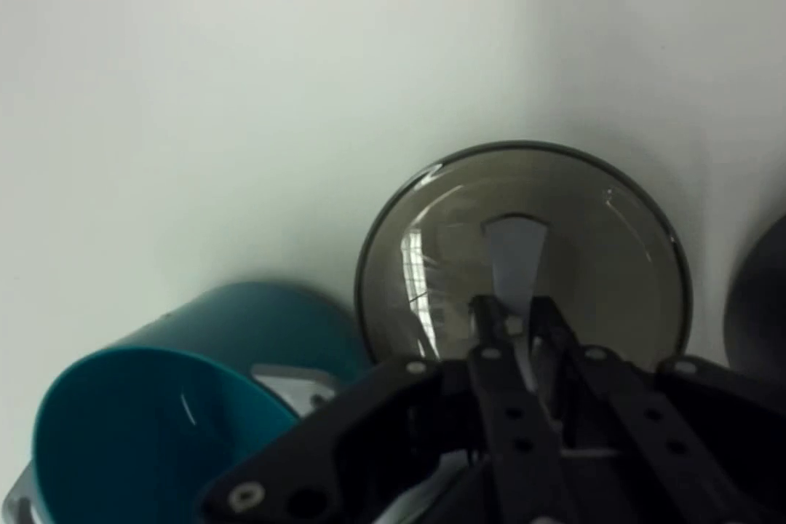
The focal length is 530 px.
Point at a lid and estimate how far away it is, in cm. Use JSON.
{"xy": [517, 223], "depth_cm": 18.2}
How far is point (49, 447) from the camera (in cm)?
19.1
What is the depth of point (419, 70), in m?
0.20
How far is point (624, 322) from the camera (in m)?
0.19
